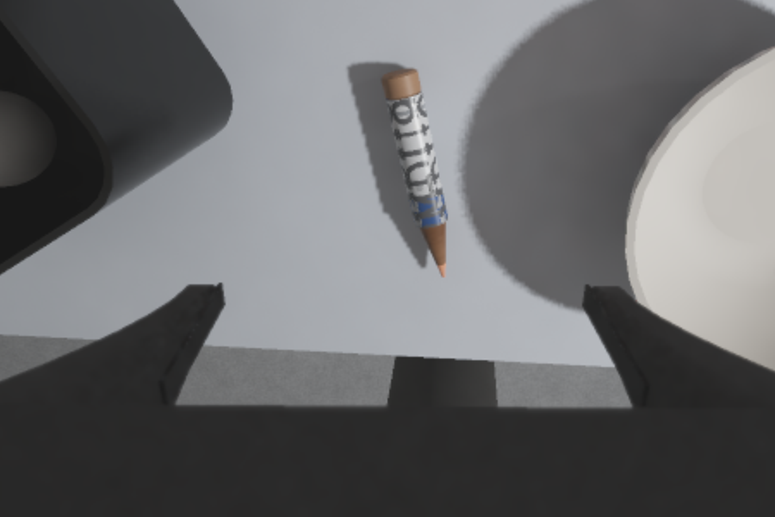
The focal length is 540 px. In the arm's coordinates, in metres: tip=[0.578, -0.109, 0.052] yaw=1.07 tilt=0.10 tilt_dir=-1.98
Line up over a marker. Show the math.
Marker: pixel (417, 159)
Spot straight below the gripper: (435, 118)
Error right in the image ~ -0.006 m
Error up in the image ~ -0.014 m
Image right, in the arm's axes = (cos(yaw), sin(yaw)) = (cos(1.07), sin(1.07)) = (0.480, 0.877)
Image up, in the arm's axes = (-sin(yaw), cos(yaw)) = (-0.877, 0.480)
Move = error right * image right + error up * image up = -0.006 * (0.480, 0.877) + (-0.014) * (-0.877, 0.480) = (0.009, -0.012) m
New position = tip + move = (0.578, -0.109) + (0.009, -0.012) = (0.587, -0.121) m
Length of the move = sqrt(0.009**2 + (-0.012)**2) = 0.015 m
Lined up before the move (within 0.02 m)? 0.015 < 0.02, so yes
